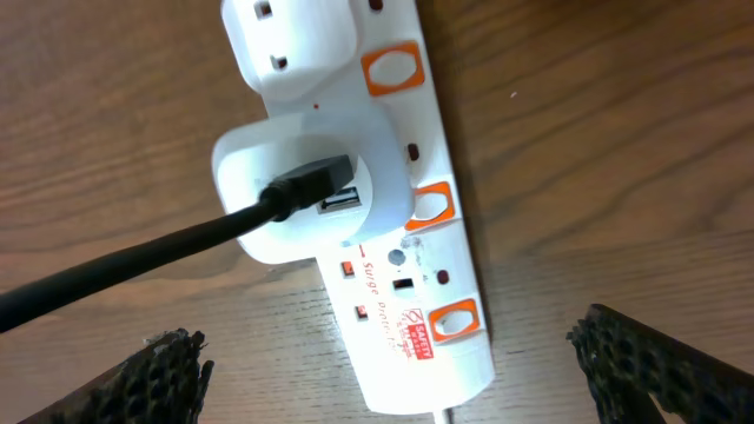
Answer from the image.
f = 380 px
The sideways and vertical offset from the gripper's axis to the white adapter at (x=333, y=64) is 0.6 in left and 2.4 in up.
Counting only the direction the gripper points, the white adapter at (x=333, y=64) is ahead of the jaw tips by 3.0 in.
